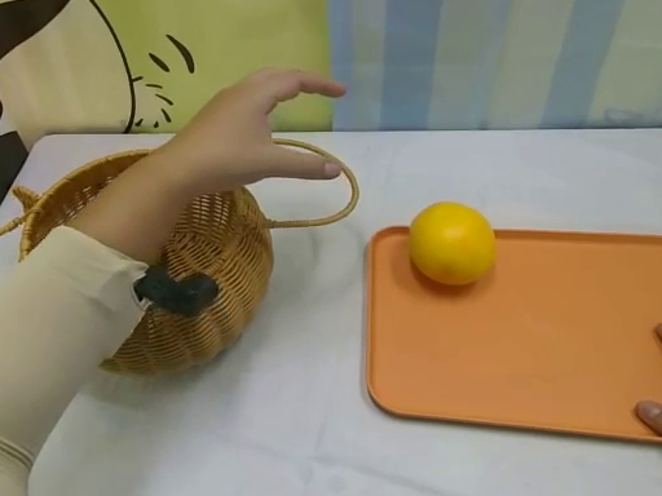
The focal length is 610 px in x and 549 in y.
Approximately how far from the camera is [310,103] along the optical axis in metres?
0.770

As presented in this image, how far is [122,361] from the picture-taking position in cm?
50.1

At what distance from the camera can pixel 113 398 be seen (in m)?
0.557

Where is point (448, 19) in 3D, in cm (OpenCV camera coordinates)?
(12.5, -26.7, 63.8)

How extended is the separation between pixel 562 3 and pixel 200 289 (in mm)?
499

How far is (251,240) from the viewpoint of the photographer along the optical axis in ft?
1.679

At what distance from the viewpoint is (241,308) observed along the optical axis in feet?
1.693

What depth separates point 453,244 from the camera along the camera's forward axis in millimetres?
593

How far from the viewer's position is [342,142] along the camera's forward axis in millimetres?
764

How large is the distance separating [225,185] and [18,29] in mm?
444

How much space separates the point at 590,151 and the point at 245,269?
443 millimetres

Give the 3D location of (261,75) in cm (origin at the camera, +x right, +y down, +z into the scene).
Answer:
(-5.2, -14.8, 45.4)

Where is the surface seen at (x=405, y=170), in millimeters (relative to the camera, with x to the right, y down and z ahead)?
(86, -101, 724)

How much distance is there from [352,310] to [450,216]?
0.136 metres

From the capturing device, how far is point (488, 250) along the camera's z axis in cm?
60.1

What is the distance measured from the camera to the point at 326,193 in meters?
0.721

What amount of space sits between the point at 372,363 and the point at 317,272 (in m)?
0.117

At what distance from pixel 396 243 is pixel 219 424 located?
10.47 inches
